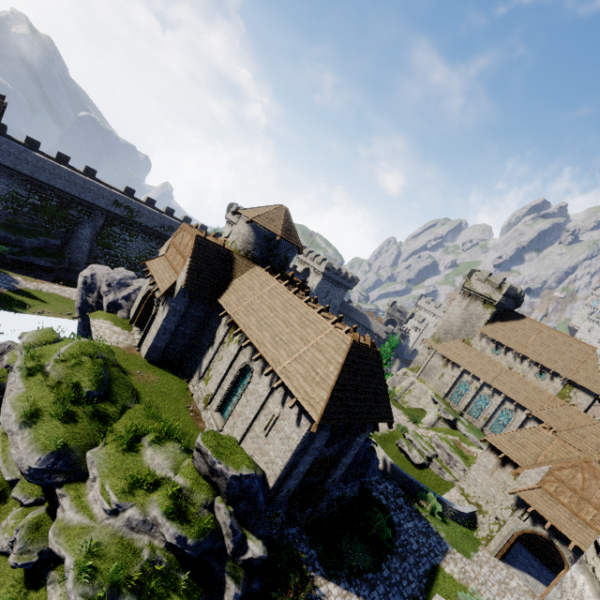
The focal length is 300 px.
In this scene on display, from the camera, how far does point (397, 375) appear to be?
172ft

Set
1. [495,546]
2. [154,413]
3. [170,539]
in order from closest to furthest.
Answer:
[170,539], [154,413], [495,546]

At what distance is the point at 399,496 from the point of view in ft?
71.7

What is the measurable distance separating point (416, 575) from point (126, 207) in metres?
47.4

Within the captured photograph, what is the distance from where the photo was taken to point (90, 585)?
9805 mm

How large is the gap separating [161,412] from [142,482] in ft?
17.2

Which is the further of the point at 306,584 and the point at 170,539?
the point at 306,584

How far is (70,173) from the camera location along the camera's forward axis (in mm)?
35719

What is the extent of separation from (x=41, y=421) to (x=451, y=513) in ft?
90.3

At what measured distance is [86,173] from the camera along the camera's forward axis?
39.7 metres

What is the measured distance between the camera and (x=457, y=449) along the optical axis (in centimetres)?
3206

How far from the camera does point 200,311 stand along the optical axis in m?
21.5

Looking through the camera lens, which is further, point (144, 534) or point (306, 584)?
point (306, 584)

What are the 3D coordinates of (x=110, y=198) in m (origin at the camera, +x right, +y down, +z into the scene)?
(-24.64, -13.20, 38.94)

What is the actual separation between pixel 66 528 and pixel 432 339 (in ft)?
170

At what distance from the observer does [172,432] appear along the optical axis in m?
13.8

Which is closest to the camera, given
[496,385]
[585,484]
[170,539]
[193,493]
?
[170,539]

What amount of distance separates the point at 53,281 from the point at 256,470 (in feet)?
123

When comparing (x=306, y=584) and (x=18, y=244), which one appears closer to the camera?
(x=306, y=584)

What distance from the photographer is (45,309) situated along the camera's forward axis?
2606cm

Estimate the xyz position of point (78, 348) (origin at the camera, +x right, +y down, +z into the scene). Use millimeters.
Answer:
(-11663, 2540, 15781)

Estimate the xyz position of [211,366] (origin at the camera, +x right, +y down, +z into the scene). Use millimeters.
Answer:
(-5943, 4434, 20125)

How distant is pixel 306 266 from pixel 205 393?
166ft
